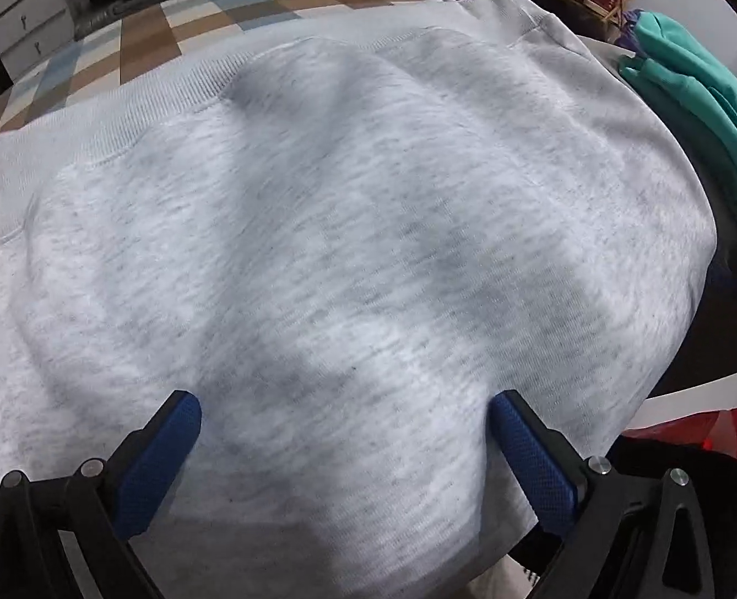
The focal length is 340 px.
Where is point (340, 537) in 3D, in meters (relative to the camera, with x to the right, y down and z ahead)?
(-0.007, 0.070, 0.081)

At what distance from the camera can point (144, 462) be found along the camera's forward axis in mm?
64

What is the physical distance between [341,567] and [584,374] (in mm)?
108

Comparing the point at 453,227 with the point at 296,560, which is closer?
the point at 296,560

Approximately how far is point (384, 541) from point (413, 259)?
92 mm

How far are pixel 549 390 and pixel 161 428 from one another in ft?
0.42

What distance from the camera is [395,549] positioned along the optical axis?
0.08m

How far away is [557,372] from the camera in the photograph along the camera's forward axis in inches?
4.24

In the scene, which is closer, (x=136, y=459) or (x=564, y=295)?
(x=136, y=459)

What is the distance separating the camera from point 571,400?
4.22 inches

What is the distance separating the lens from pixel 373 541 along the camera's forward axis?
81 millimetres

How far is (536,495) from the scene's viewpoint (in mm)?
72

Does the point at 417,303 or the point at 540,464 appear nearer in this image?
the point at 540,464

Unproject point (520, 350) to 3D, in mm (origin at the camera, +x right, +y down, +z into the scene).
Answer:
(54, 18, 109)

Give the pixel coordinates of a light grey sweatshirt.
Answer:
(321,231)

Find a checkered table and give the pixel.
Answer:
(245, 5)

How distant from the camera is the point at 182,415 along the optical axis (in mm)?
86

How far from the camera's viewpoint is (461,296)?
11.1 cm
